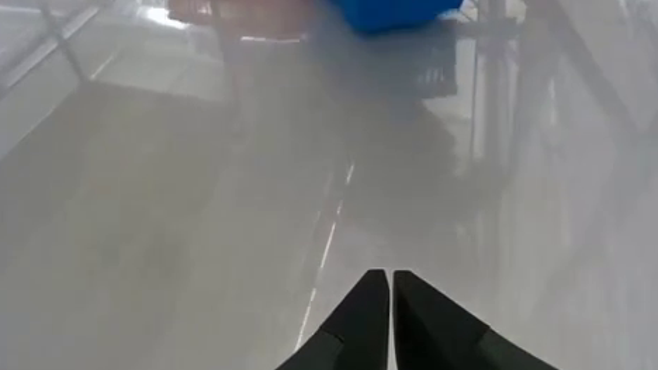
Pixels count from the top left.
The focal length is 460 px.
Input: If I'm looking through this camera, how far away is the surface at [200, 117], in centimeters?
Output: around 29.8 cm
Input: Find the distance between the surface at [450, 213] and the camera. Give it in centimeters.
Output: around 24.0 cm
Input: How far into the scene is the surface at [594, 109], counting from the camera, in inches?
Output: around 11.7 in
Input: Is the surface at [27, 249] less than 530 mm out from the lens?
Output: yep
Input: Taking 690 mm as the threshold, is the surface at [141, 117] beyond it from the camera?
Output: nope
